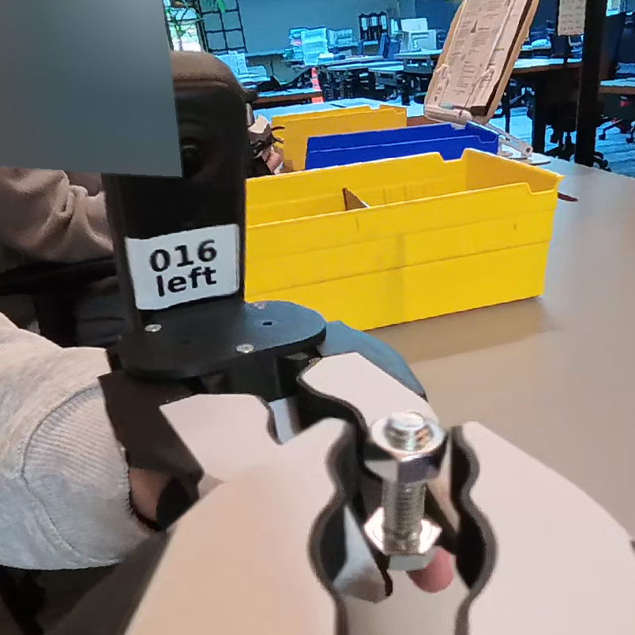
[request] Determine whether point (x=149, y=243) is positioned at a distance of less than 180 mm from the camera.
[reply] Nope
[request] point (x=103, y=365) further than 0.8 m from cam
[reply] Nope
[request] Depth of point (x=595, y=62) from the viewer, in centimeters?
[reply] Around 159.7 cm.
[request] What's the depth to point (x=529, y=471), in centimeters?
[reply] That's 10.4 cm.
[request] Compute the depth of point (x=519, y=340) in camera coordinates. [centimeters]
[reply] About 50.1 cm from the camera.
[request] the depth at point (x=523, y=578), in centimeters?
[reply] 7.9 cm.
